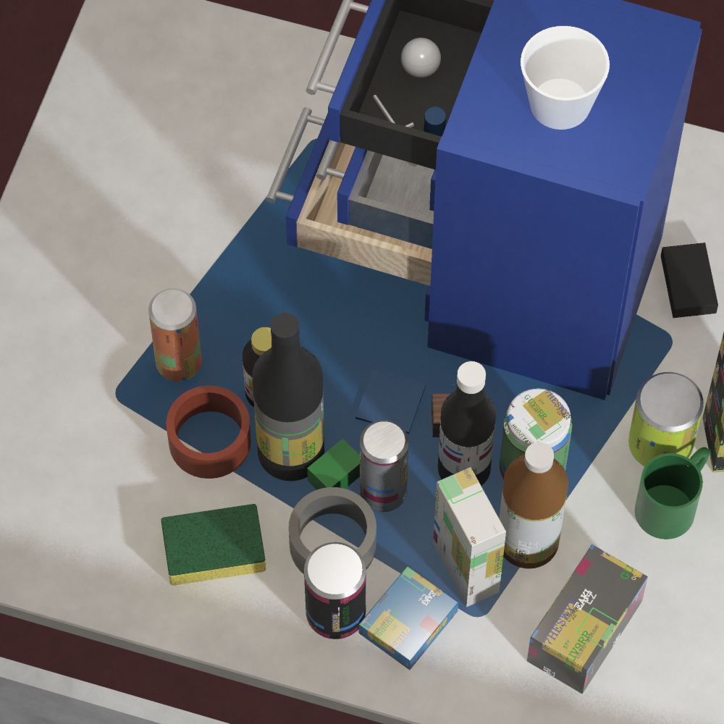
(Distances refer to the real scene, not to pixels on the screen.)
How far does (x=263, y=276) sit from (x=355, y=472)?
28.5 cm

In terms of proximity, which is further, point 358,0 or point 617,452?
point 358,0

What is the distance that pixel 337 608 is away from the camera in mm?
2979

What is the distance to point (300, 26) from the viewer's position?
135.18 inches

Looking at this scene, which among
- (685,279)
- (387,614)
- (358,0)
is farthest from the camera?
(358,0)

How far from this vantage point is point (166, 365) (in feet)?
10.401

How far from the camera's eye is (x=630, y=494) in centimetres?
314.2

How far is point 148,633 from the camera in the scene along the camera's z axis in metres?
3.064

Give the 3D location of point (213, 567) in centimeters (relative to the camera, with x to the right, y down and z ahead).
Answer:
(-16.3, 22.6, 306.4)

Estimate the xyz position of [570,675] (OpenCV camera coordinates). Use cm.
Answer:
(22.4, 33.7, 300.7)

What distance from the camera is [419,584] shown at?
3.061 m

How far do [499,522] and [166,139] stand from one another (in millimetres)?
713

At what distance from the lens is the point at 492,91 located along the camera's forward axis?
2.875 meters

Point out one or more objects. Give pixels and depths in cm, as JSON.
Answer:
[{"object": "cylinder", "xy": [435, 121], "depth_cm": 292.1}, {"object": "sponge", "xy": [213, 544], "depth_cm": 307.6}]

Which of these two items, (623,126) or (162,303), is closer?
(623,126)

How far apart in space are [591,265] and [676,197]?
0.412 metres

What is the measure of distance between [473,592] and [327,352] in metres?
0.354

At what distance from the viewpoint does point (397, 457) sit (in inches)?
118.74
